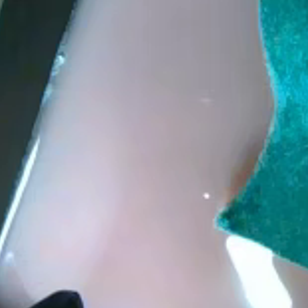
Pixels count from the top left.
Operator: Is pixel <30, 255> more than 50 cm from where the picture was taken? Write 1 for yes and 0 for no.
Robot: 0
Operator: I want to know how far pixel <146, 138> is from the camera.
Robot: Around 25.1 cm
Operator: How far from the camera would you say pixel <183, 273> is?
Robot: Around 26.1 cm
Operator: Let me know whether pixel <297, 108> is farther from the camera than 30 cm. Write 1 for yes and 0 for no.
Robot: 0
Operator: Need depth of pixel <247, 156> from the camera.
Robot: Around 24.1 cm
Operator: How far away from the viewer does pixel <100, 42> sit?
Robot: Around 24.7 cm
Operator: If I'm looking through this camera, how far away is pixel <171, 15>?
Robot: Around 23.6 cm
Operator: How far off is pixel <171, 15> from pixel <30, 255>?
Robot: Around 11.1 cm
